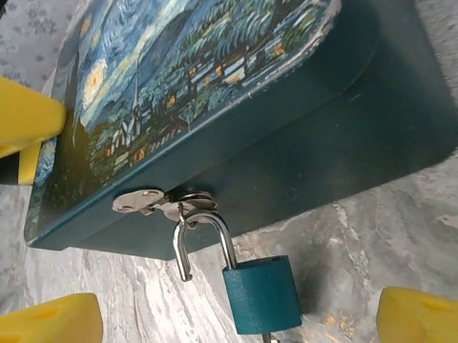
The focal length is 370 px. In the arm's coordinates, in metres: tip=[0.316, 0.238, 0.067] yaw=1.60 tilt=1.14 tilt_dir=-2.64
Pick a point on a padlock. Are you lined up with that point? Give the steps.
Padlock: at (260, 285)
Going straight down, the gripper lands at: (348, 321)
Error right in the picture: about -0.018 m
Error up in the picture: about 0.012 m
Picture right, in the arm's axes = (cos(yaw), sin(yaw)) = (cos(1.60), sin(1.60)) = (-0.029, 1.000)
Picture up, in the arm's axes = (-sin(yaw), cos(yaw)) = (-1.000, -0.029)
Move = error right * picture right + error up * picture up = -0.018 * (-0.029, 1.000) + 0.012 * (-1.000, -0.029) = (-0.011, -0.018) m
New position = tip + move = (0.316, 0.238) + (-0.011, -0.018) = (0.305, 0.220) m
Length of the move = sqrt((-0.011)^2 + (-0.018)^2) = 0.021 m
Lined up (within 0.02 m)? 0.021 >= 0.02, so no
